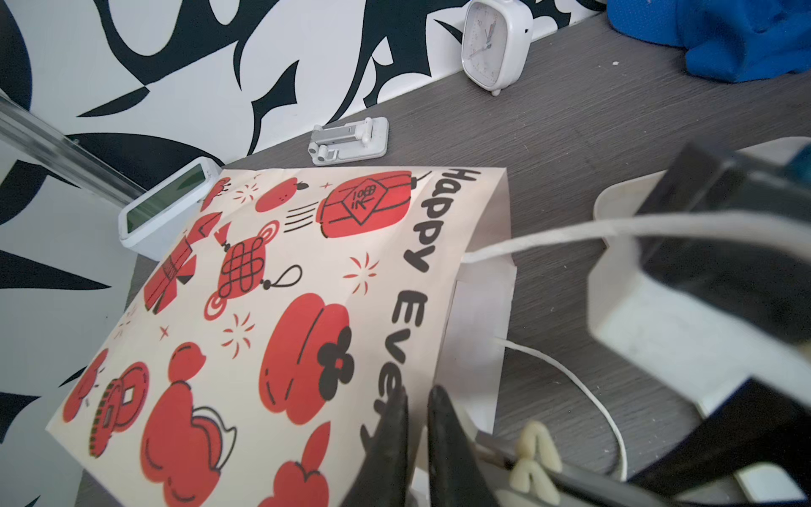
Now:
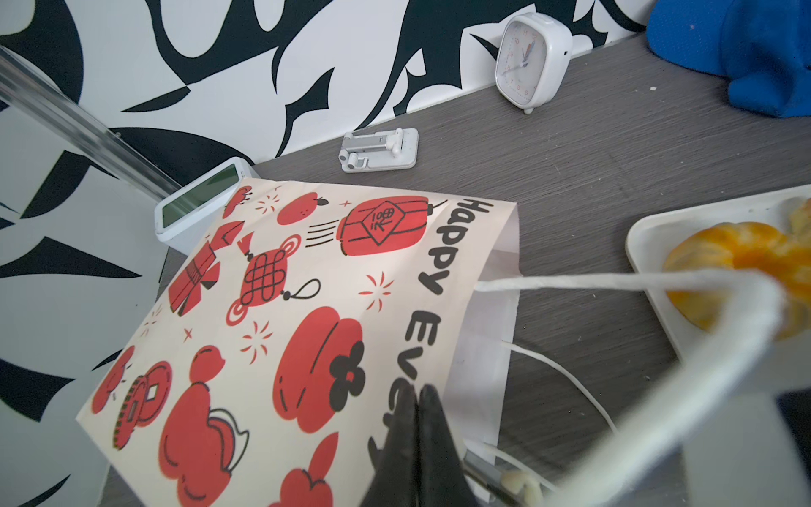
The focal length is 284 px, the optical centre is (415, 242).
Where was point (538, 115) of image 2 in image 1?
[506, 96]
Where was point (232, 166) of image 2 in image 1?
[198, 166]
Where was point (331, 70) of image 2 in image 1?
[296, 63]
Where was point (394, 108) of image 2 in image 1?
[364, 99]
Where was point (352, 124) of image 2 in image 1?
[322, 118]
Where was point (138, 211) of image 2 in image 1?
[103, 220]
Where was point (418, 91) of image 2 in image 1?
[387, 80]
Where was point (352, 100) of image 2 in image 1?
[321, 93]
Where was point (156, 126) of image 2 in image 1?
[115, 130]
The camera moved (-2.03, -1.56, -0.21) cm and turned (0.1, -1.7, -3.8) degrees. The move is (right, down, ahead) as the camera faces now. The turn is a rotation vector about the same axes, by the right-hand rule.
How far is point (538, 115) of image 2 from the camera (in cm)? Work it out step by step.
Same point in image 1: (506, 96)
Lens distortion: small, but non-square pixels can throw off triangulation
Depth ≈ 39.1 cm
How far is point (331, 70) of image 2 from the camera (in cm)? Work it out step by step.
Same point in image 1: (296, 63)
Lens distortion: small, but non-square pixels can throw off triangulation
Depth ≈ 41.6 cm
